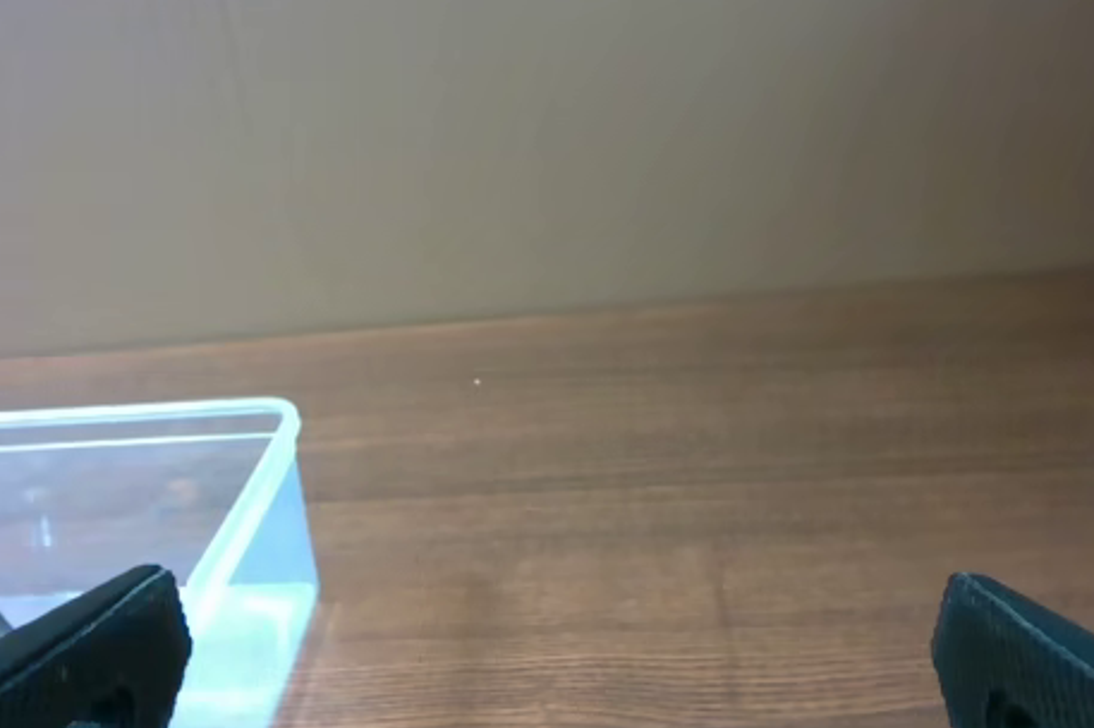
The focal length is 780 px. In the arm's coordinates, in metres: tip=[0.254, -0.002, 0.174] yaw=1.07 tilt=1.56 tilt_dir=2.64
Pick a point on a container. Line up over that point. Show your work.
Container: pixel (3, 506)
Going straight down, the gripper lands: below the picture
Gap right in the picture ≈ -0.271 m
Gap up in the picture ≈ 0.214 m
Picture right, in the arm's axes = (cos(yaw), sin(yaw)) = (cos(1.07), sin(1.07)) = (0.480, 0.877)
Picture up, in the arm's axes = (-sin(yaw), cos(yaw)) = (-0.877, 0.480)
Move = gap right × picture right + gap up × picture up = -0.271 × (0.480, 0.877) + 0.214 × (-0.877, 0.480) = (-0.318, -0.135) m
New position = tip + move = (0.254, -0.002) + (-0.318, -0.135) = (-0.064, -0.137) m
Distance to move = √((-0.318)² + (-0.135)²) = 0.345 m
Lined up to begin with (within 0.02 m)? 0.345 ≥ 0.02, so no
